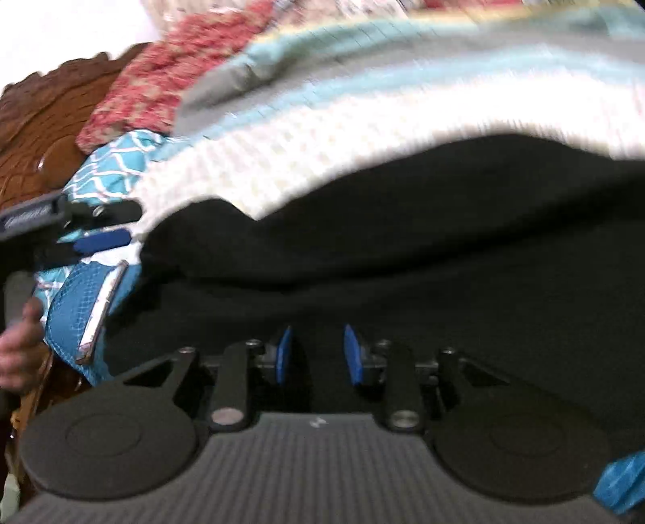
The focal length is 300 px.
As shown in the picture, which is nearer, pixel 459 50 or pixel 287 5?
pixel 459 50

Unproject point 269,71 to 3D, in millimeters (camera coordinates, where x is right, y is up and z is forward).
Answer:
(-112, 457, 624)

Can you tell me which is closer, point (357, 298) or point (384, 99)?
point (357, 298)

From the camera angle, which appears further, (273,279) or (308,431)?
(273,279)

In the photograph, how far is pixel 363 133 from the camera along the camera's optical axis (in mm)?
323

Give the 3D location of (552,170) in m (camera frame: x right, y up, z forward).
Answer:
(0.139, 0.053, 0.131)

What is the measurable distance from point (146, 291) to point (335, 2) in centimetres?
70.1

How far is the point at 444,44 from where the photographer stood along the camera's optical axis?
1.277 ft

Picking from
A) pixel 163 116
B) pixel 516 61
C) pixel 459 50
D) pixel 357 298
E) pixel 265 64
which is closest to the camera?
pixel 357 298

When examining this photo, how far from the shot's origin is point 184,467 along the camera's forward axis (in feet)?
0.131

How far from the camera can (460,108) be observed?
281mm

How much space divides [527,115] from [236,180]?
0.345 meters

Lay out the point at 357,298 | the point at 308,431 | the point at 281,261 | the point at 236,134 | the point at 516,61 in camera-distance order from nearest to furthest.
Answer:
the point at 308,431 < the point at 357,298 < the point at 281,261 < the point at 516,61 < the point at 236,134

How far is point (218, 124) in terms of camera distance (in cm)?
60.8

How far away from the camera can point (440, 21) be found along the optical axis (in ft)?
1.296

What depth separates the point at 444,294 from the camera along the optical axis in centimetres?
13.5

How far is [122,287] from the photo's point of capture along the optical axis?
1.133 feet

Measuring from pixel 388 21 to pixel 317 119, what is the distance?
299 millimetres

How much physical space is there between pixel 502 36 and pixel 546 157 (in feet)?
1.334

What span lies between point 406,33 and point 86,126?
1047 mm

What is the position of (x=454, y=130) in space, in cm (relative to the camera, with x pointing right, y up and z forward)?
(14.0, 13.0, 26.1)

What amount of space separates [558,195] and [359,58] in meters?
0.510

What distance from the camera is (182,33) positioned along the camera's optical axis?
840 millimetres
